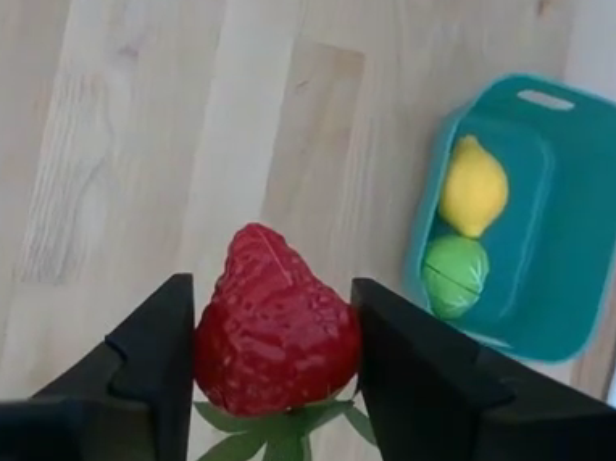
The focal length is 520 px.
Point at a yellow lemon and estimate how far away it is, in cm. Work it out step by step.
Position in the image: (476, 187)
Endpoints: (463, 233), (486, 150)
Size in pixels = √((486 - 463)² + (233 - 150)²) = 86 px
Actual size ≈ 5.1 cm
Distance = focal length · actual size / size in pixels = 520 · 5.1 / 86 = 30.8 cm
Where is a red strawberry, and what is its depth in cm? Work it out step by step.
Position in the image: (278, 326)
Endpoints: (216, 287), (323, 397)
Size in pixels = √((323 - 216)² + (397 - 287)²) = 153 px
Actual size ≈ 2.6 cm
Distance = focal length · actual size / size in pixels = 520 · 2.6 / 153 = 8.8 cm
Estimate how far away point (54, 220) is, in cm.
31.7
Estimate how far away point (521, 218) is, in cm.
34.4
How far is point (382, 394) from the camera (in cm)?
8.7
